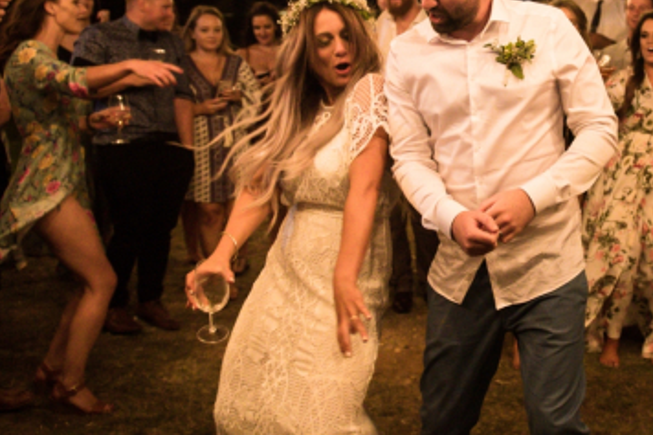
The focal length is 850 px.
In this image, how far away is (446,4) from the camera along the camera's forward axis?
2.33m

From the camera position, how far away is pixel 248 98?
607 cm

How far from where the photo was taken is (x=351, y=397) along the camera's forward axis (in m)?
2.53

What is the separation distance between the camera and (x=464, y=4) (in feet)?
7.64

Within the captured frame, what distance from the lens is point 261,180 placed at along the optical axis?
2925 mm

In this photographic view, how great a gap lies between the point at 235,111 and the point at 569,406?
4440 mm

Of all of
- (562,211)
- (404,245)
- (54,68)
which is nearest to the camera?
(562,211)

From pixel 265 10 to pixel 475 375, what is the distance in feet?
18.5

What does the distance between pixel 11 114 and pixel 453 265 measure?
2.87m

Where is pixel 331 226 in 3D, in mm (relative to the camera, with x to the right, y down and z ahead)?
(19, 29, 2785)

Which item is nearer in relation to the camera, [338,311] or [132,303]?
[338,311]

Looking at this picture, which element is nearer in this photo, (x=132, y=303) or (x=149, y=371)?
(x=149, y=371)

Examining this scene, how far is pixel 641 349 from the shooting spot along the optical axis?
4.88m

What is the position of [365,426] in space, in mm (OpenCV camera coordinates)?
(124, 640, 2607)

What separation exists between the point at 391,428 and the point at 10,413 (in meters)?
1.83

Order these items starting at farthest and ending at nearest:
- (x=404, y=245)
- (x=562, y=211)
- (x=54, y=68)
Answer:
(x=404, y=245), (x=54, y=68), (x=562, y=211)

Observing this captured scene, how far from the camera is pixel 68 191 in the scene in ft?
13.4

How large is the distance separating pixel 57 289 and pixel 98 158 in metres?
1.58

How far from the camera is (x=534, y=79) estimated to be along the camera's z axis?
7.71ft

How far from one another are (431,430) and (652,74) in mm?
2835

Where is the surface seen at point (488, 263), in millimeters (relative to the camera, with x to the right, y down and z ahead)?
(469, 133, 2408)

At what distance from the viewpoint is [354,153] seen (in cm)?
266

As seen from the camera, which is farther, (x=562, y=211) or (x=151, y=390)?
(x=151, y=390)
